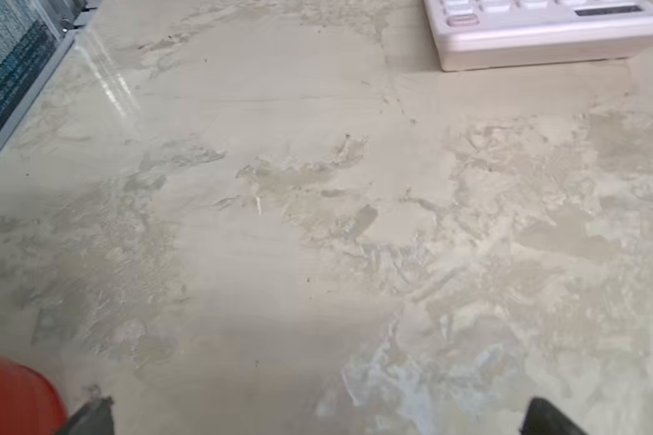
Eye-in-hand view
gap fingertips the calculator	241 mm
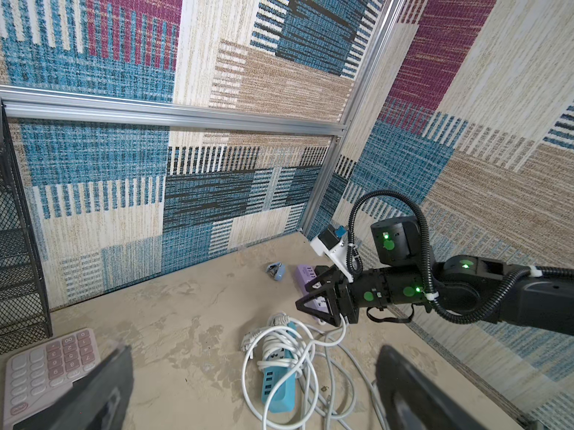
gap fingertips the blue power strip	419 mm
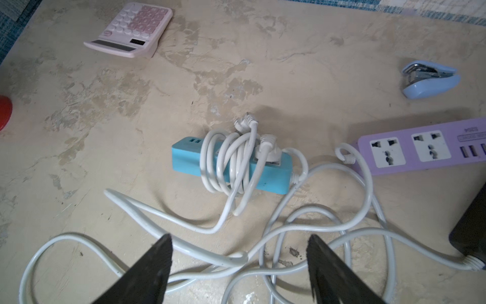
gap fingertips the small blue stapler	330 mm
